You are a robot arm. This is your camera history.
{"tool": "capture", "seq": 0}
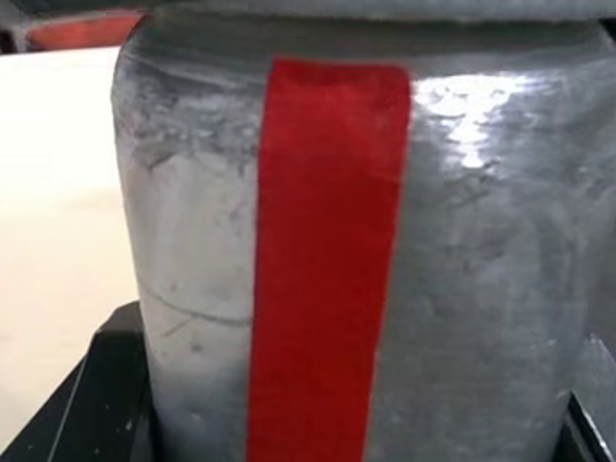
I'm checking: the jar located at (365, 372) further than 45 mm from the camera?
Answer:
yes
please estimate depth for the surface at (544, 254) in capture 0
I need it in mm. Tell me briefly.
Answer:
The surface at (544, 254) in capture 0 appears at a camera distance of 57 mm.
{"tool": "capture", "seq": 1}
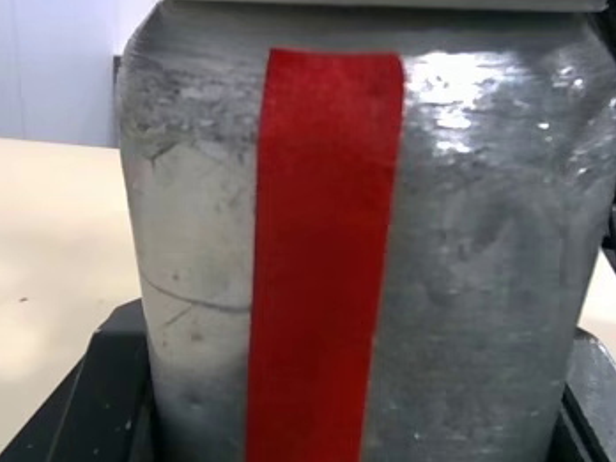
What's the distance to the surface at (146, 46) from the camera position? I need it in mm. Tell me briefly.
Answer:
The z-distance from the camera to the surface at (146, 46) is 62 mm.
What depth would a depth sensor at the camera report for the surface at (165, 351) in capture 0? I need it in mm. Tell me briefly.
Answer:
The surface at (165, 351) in capture 0 is at a depth of 62 mm.
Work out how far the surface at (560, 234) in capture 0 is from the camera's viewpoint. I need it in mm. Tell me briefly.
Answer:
The estimated depth of the surface at (560, 234) in capture 0 from the camera is 58 mm.
